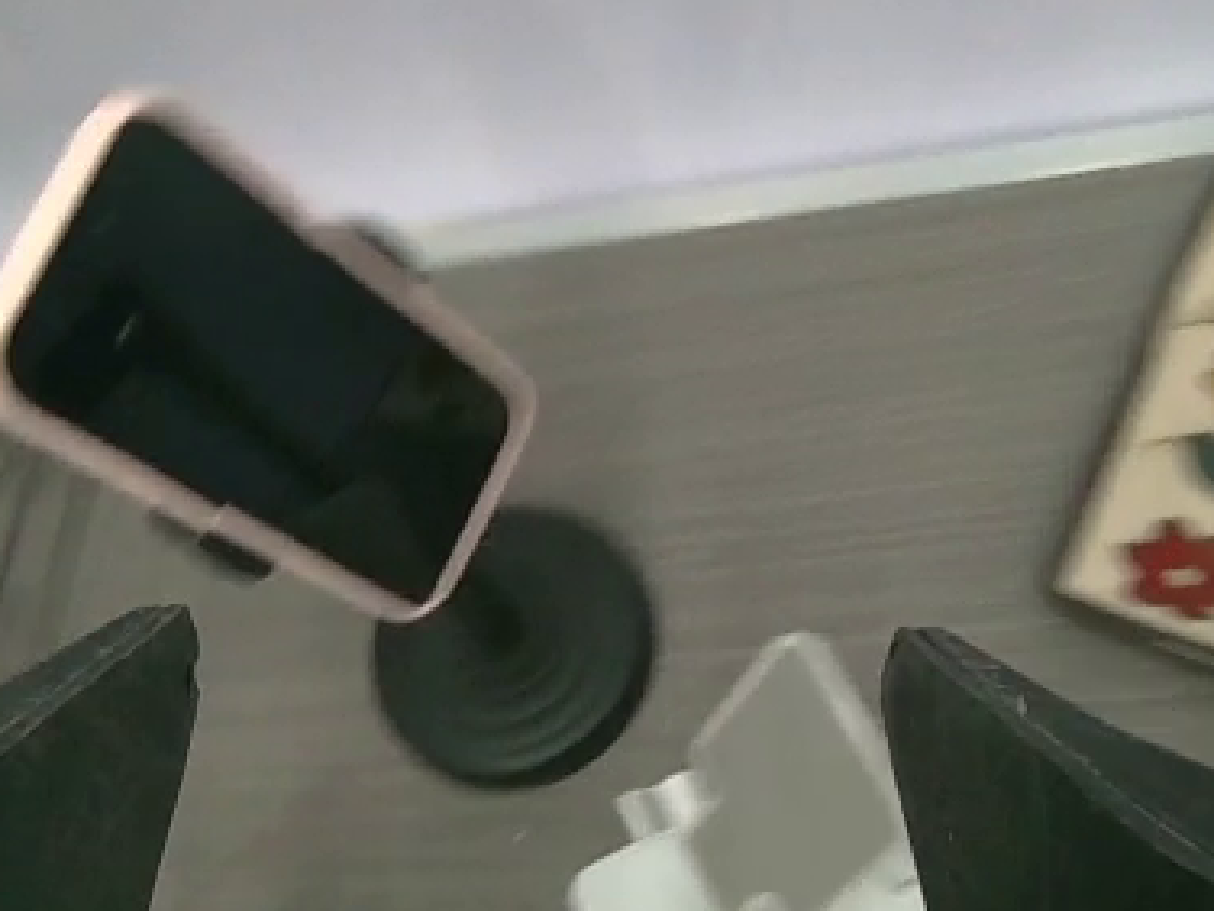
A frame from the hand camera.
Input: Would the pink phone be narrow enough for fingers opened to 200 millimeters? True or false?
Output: True.
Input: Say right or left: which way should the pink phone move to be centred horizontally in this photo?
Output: Right.
